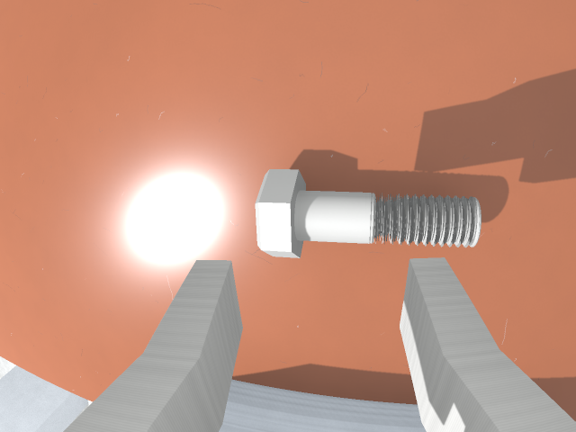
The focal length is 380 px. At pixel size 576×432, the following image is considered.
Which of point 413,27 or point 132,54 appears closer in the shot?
point 413,27

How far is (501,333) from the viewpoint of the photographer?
15.8 centimetres

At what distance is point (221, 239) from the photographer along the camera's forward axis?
17.5cm

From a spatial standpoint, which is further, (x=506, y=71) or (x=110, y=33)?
(x=110, y=33)

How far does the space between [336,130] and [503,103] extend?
7.0cm

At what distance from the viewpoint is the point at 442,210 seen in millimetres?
128

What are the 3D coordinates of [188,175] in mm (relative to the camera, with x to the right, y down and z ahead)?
(-46, -18, 169)

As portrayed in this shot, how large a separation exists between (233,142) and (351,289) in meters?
0.084

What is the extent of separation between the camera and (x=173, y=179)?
17.2cm

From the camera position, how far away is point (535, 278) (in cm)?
14.6

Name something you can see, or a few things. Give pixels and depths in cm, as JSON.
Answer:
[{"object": "bolt", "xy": [356, 217], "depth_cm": 13.2}]

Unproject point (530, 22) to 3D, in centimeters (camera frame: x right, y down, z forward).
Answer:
(9.7, -8.0, 11.7)

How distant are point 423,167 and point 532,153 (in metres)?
0.049

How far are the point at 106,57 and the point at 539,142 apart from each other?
7.99 inches

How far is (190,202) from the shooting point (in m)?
0.173

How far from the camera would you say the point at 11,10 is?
0.545 ft

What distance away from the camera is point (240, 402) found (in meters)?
0.182
